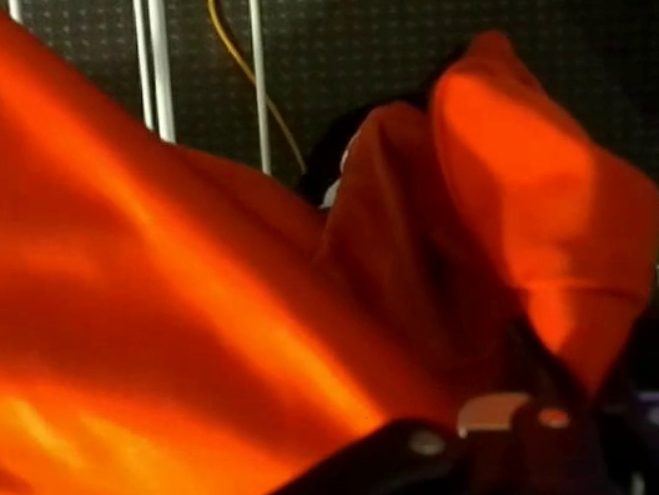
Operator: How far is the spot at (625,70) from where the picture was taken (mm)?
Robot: around 1222 mm
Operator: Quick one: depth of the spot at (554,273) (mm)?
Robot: around 157 mm
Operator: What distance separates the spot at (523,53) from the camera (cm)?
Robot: around 123.6 cm
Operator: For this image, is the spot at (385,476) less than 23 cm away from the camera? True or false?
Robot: true
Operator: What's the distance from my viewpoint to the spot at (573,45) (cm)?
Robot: around 122.7 cm
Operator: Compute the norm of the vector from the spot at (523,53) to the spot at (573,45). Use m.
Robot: around 0.067 m
